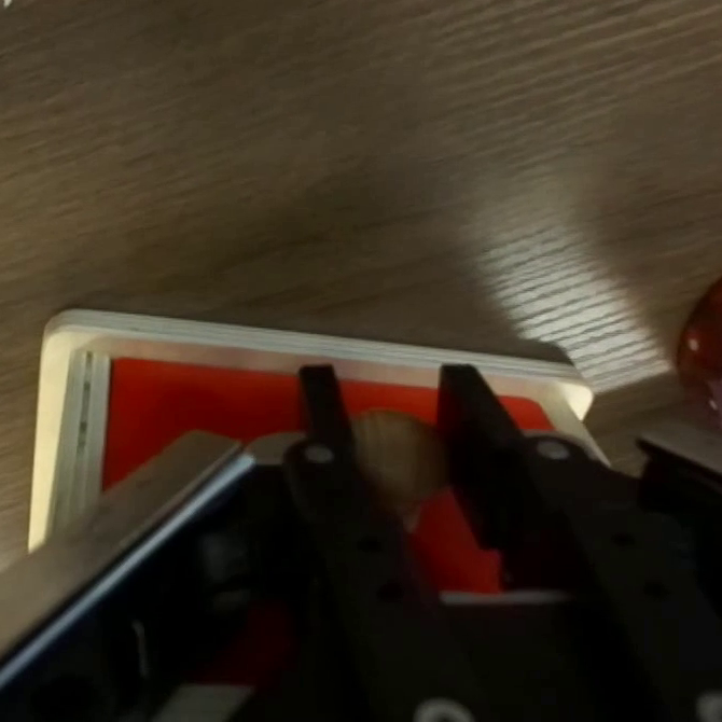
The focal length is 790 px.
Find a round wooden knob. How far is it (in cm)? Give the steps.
Position in the image: (397, 458)
Opposite edges: (377, 412), (427, 498)
Size in the image = √((427 − 377)² + (498 − 412)²) = 99 px
Physical size ≈ 2.0 cm
Depth = focal length × physical size / size in the image = 790 × 2.0 / 99 = 16.0 cm
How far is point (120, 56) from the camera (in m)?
0.164
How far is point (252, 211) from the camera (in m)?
0.186
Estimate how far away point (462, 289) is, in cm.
20.3
